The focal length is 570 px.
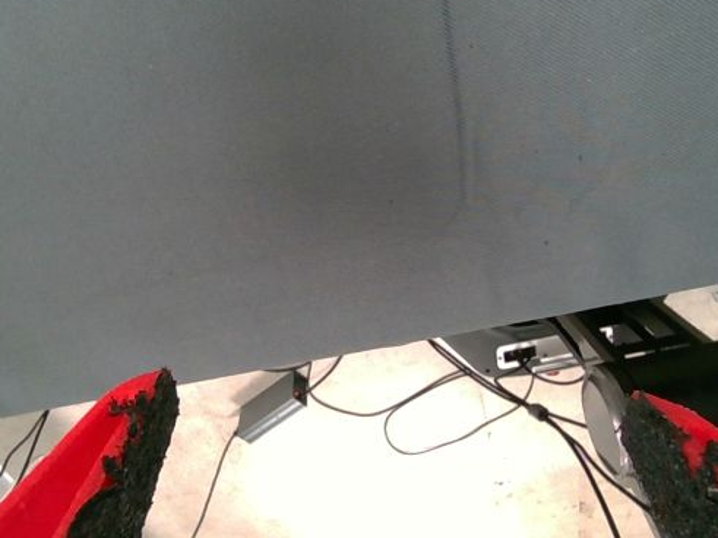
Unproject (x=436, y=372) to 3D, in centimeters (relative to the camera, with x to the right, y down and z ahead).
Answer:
(20.4, 27.3, 151.2)

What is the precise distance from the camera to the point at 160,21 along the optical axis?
7.15 inches

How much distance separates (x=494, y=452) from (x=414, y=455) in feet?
0.791

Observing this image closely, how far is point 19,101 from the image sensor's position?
0.192 m

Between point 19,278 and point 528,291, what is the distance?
0.218 m

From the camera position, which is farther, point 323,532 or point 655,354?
point 323,532

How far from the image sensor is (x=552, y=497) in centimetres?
184.1

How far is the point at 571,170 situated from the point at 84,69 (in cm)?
18.2

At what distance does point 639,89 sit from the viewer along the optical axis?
208 millimetres

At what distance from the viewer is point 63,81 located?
0.190 meters

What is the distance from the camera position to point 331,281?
244 millimetres

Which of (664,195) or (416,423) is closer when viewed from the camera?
(664,195)

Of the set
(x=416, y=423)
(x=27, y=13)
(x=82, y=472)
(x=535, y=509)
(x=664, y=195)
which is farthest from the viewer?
(x=535, y=509)

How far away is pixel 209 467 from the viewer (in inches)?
65.71

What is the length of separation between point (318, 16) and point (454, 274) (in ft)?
0.390

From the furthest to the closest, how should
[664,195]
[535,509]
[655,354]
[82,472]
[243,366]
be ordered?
1. [535,509]
2. [655,354]
3. [243,366]
4. [664,195]
5. [82,472]

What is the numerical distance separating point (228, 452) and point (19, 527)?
5.544 feet

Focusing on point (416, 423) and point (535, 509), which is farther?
point (535, 509)

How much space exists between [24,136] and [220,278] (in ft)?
0.293

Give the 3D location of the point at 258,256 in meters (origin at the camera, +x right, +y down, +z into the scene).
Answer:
(-0.042, -0.005, 0.235)

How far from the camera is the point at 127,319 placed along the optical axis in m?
0.247

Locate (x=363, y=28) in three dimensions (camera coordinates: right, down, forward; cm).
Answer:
(0.1, -8.0, 18.8)

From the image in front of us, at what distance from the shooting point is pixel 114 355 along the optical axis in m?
0.258
